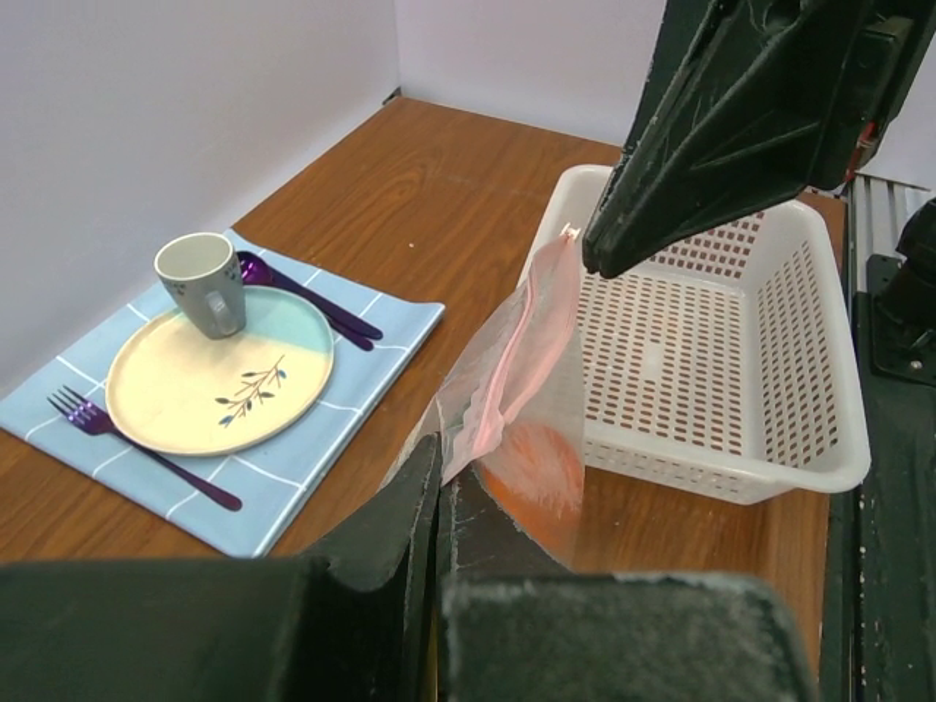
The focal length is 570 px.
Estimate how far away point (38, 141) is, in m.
0.488
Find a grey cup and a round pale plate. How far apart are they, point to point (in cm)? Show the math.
Grey cup: pixel (202, 284), depth: about 50.2 cm
Round pale plate: pixel (221, 383), depth: about 53.0 cm
Difference in the image plane: about 8.9 cm
Depth difference = 53.0 - 50.2 = 2.8 cm
Distance = sqrt(difference in the image plane^2 + depth difference^2) = sqrt(8.9^2 + 2.8^2) = 9.3 cm
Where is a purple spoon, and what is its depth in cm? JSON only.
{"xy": [325, 302], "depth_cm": 61.2}
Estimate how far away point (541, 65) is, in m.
0.882
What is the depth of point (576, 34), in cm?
82.7
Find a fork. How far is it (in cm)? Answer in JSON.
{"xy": [84, 413], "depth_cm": 50.8}
